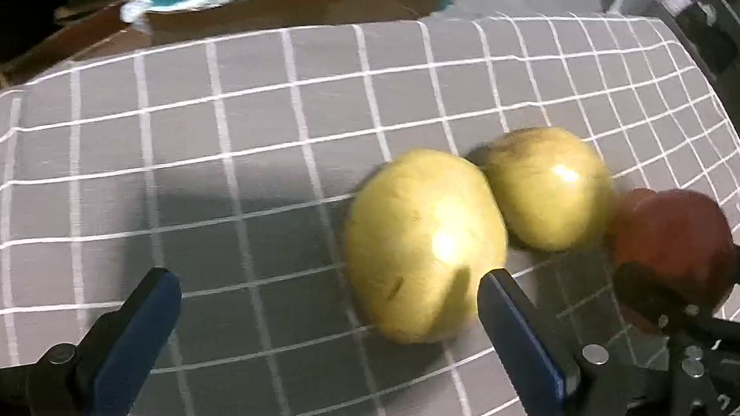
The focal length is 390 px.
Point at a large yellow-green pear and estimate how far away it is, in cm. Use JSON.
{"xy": [424, 233], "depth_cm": 13.0}
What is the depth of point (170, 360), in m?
0.145
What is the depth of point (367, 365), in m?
0.162
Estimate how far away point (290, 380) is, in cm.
15.3
